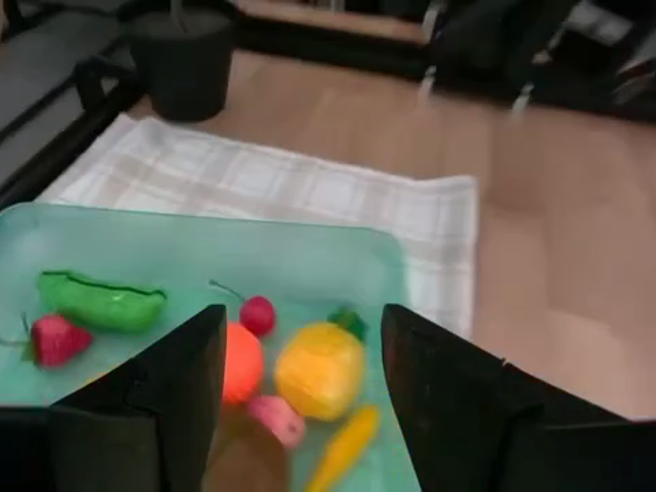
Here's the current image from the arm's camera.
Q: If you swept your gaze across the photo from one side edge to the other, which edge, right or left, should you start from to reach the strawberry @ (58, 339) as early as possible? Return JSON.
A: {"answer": "left"}
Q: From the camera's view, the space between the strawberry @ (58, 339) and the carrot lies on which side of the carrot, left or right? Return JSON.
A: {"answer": "left"}
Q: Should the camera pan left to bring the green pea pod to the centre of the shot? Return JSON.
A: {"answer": "yes"}
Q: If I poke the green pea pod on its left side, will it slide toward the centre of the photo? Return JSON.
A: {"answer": "yes"}
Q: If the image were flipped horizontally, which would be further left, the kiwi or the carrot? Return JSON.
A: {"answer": "the carrot"}
